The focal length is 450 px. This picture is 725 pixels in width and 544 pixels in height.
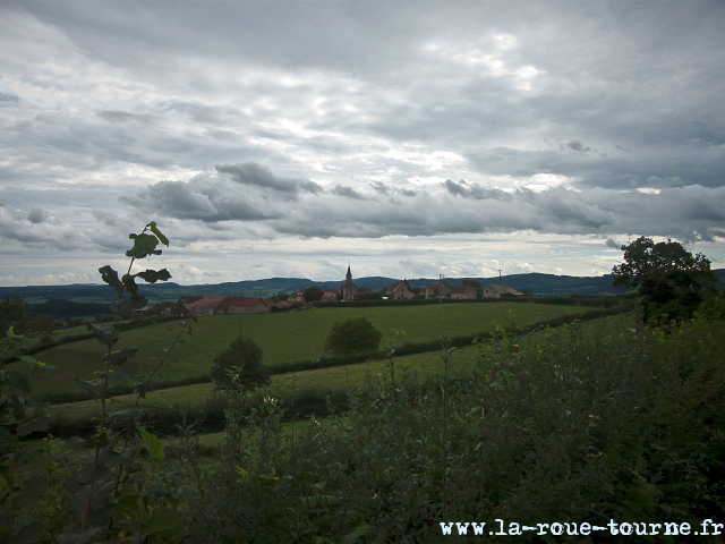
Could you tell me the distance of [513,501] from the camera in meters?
3.01

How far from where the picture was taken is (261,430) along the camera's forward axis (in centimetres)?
342

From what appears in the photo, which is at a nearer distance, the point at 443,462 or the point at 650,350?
the point at 443,462

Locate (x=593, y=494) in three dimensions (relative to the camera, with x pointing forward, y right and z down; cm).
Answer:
(348, 178, 172)

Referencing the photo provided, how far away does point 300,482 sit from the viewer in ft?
10.3

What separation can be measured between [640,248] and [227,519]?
41011 millimetres

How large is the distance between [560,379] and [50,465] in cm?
437

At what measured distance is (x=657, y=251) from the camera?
35.2 metres

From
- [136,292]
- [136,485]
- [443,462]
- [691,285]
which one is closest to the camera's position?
[136,292]

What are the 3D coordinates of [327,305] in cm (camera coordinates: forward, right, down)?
(6128, -470, 455)

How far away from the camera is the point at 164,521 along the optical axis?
1562 mm

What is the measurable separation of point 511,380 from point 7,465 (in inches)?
172

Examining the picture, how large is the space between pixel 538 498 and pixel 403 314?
52788 millimetres

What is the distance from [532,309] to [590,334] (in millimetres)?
43141

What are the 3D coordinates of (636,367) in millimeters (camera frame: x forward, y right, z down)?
(5555, 3377, 1181)

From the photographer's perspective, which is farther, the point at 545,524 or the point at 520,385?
the point at 520,385

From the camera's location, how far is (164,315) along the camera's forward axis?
5.84 ft

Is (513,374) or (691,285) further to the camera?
(691,285)

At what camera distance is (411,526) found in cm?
324

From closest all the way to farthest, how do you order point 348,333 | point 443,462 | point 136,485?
point 136,485, point 443,462, point 348,333

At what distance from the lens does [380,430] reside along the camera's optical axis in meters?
3.85

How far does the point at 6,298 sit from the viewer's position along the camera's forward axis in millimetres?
11430

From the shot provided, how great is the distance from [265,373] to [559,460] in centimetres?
1735
